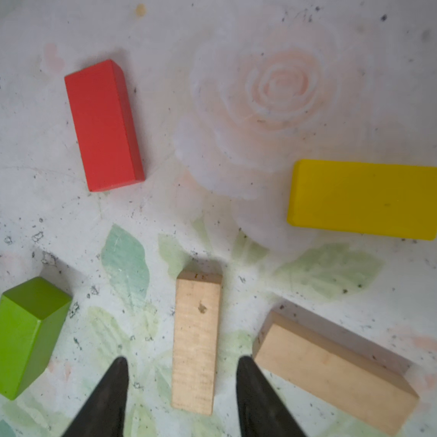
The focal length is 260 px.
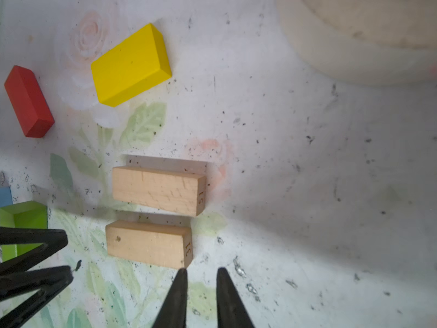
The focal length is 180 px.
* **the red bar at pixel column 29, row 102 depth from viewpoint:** 18 centimeters
